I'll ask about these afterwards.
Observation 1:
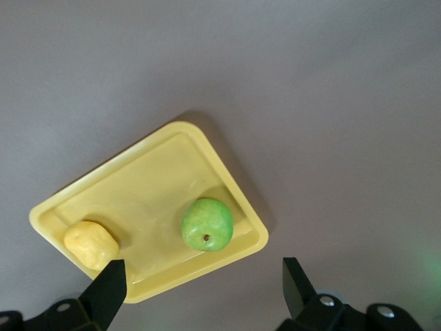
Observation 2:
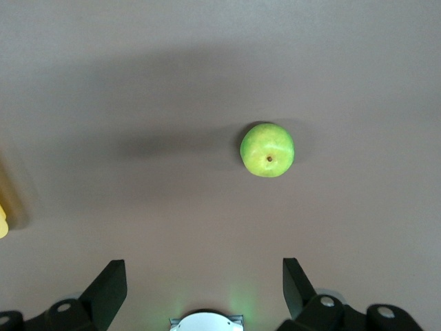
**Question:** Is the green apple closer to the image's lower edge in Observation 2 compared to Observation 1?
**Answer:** No

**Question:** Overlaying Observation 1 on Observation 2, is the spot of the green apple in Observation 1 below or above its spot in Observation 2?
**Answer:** Below

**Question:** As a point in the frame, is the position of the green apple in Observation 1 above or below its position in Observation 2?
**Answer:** Below

